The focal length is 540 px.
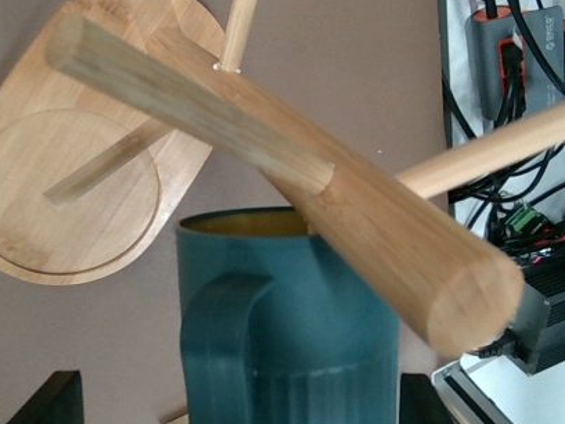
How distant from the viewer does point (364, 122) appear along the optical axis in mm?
434

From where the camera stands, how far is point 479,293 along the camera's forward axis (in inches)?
4.20

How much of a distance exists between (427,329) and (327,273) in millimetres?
53

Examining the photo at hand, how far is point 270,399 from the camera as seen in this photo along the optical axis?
0.16 meters

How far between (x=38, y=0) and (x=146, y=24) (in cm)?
6.1

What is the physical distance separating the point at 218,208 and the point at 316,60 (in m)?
0.13

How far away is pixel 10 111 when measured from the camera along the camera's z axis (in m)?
0.31

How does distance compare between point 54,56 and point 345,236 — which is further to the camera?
point 345,236

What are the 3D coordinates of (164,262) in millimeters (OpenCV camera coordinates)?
(-92, 39, 415)

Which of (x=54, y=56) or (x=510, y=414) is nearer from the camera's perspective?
(x=54, y=56)

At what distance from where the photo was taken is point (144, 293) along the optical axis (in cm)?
42.0

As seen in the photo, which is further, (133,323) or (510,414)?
(510,414)

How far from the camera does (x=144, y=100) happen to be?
0.09 metres

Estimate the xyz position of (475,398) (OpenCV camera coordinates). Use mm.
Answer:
(220, 212, 615)

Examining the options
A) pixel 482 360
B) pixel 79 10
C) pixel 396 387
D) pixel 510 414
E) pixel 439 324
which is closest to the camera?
pixel 439 324

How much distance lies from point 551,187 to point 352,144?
27.3cm

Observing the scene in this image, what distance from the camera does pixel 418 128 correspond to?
0.46 m

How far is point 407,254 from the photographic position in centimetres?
11.2

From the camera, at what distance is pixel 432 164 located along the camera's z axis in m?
0.14

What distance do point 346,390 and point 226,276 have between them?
5.1cm

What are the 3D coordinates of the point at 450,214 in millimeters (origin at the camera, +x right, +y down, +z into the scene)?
(166, 2, 533)

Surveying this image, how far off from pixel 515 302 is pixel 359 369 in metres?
0.06

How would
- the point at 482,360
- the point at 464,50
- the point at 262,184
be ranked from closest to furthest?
1. the point at 262,184
2. the point at 464,50
3. the point at 482,360
